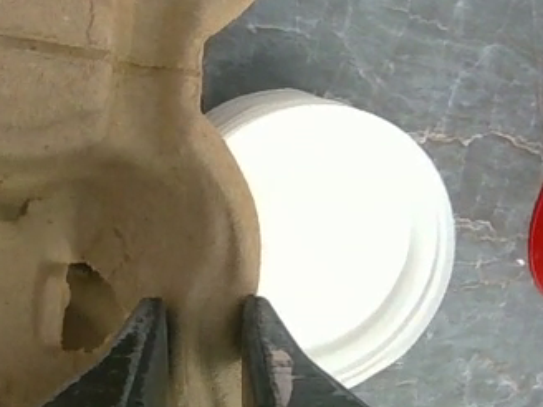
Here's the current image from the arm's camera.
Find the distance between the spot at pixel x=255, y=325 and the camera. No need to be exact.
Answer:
Roughly 12 cm.
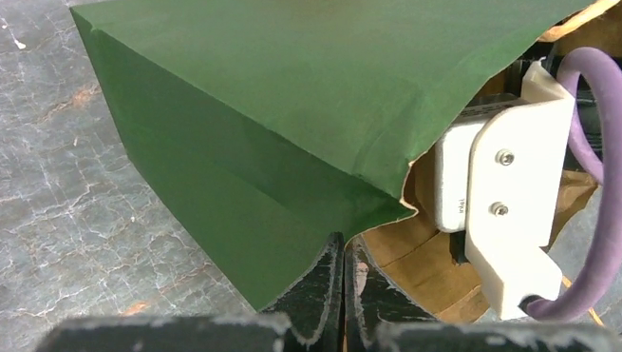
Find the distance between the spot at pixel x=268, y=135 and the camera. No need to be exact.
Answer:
Roughly 14 cm.
